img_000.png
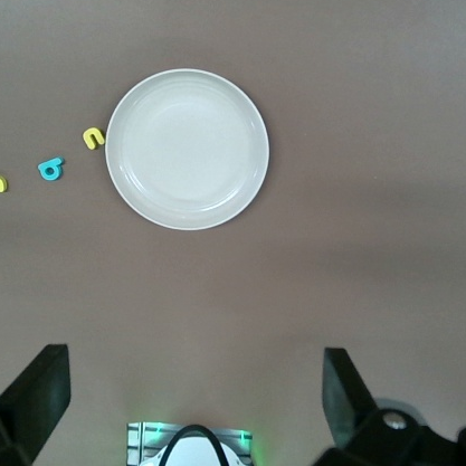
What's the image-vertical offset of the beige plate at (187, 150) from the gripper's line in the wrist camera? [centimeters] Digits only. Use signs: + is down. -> -7.7
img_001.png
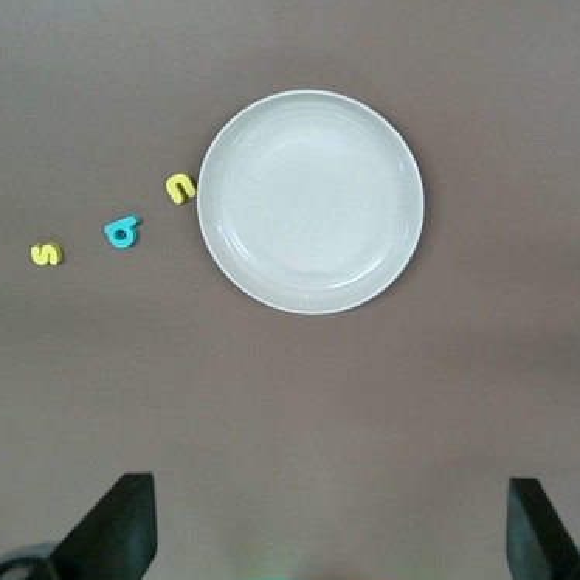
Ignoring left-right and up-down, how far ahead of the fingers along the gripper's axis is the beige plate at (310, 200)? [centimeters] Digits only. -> 39.4
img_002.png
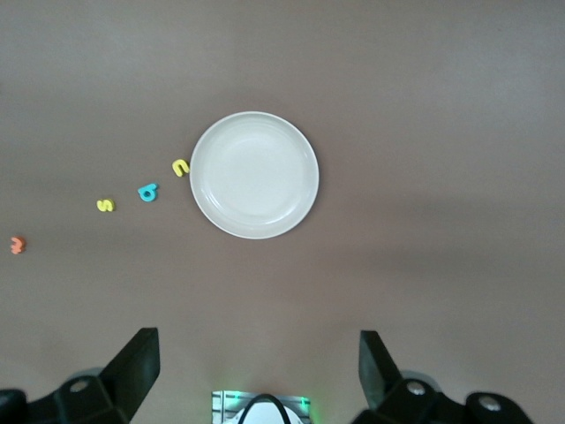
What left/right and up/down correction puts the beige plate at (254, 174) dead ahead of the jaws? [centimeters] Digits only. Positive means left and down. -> (3.4, -7.7)
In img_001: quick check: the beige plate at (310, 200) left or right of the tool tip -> left
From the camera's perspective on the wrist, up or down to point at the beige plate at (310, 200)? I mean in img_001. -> up
